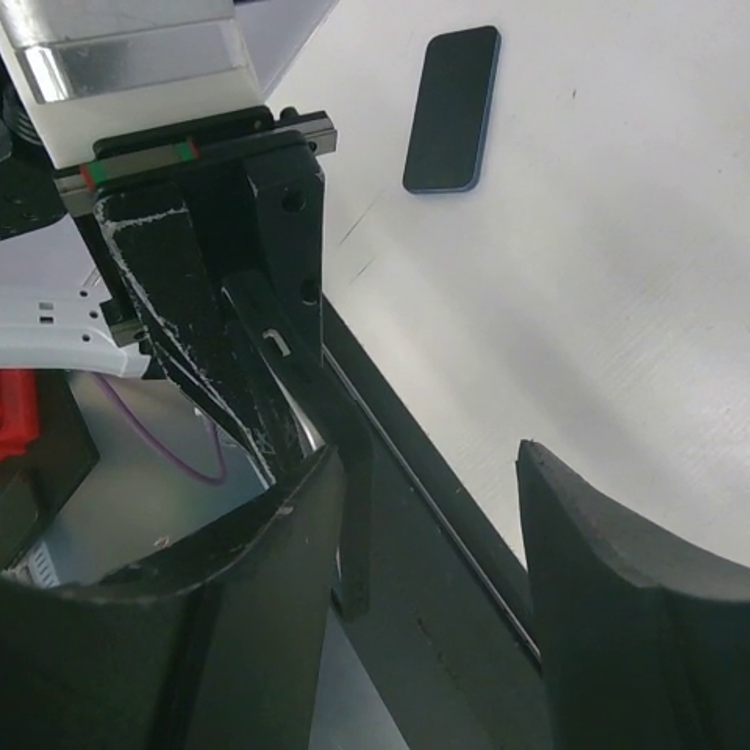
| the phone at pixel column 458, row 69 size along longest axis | 143 mm |
